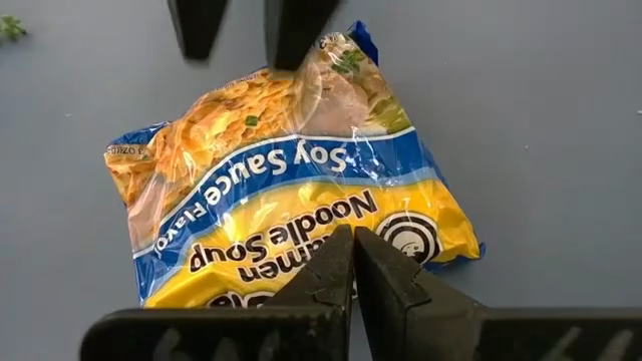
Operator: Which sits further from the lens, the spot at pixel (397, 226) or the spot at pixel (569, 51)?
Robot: The spot at pixel (569, 51)
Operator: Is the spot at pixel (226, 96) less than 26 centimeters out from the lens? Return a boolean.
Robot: True
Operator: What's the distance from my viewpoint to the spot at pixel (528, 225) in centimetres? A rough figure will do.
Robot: About 12 centimeters
